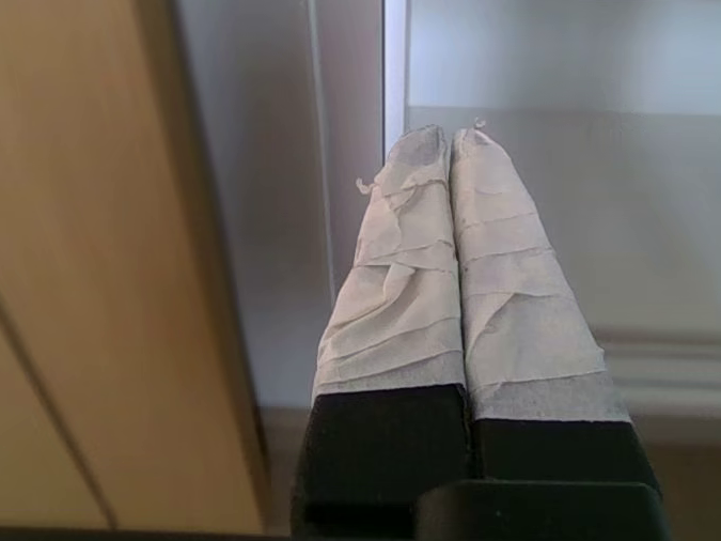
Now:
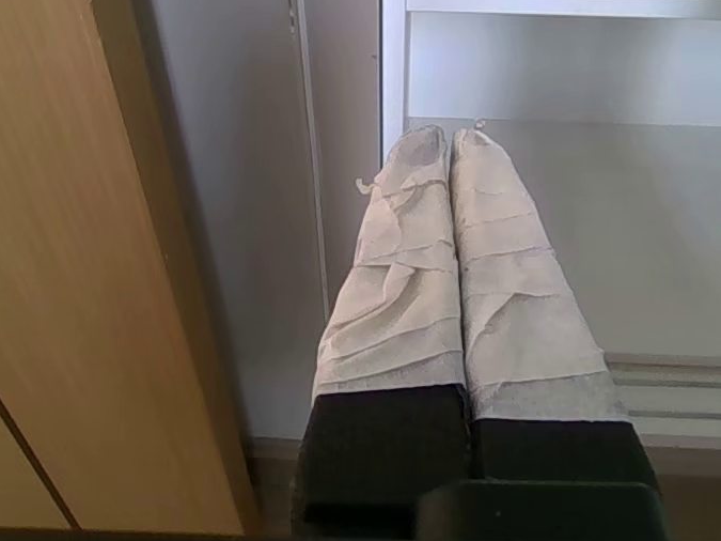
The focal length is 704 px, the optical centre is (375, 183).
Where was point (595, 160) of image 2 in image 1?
[591, 146]
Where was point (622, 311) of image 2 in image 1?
[615, 288]
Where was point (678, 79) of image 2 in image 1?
[672, 68]
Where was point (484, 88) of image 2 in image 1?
[483, 77]
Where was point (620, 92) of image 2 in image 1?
[615, 81]
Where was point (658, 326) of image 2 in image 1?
[650, 302]
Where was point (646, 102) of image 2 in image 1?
[641, 90]
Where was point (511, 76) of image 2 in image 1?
[509, 65]
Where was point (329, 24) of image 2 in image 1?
out of view
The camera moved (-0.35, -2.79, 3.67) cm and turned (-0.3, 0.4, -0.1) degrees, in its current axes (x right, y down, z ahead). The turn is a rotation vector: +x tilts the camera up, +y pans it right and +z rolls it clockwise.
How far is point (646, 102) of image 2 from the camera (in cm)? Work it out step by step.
Same point in image 1: (641, 90)
Lens distortion: small
With the camera's turn undone = (641, 90) rotated by (0.3, -0.4, 0.1) degrees = (636, 87)
Shift in y = 87 - 102 = -15 px
Pixels from centre = 87 - 183 = -96 px
Depth = (focal length · move down - pixels from centre · move ahead) / shift = (704 · (-2.79) - (-96) · 3.67) / (-15) = (-1964.16 - (-352.32)) / (-15) = -1611.84 / (-15) = 107.5 cm
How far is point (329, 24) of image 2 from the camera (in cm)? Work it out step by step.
Same point in image 1: out of view, so can't triangulate
Estimated depth ≈ 41.6 cm
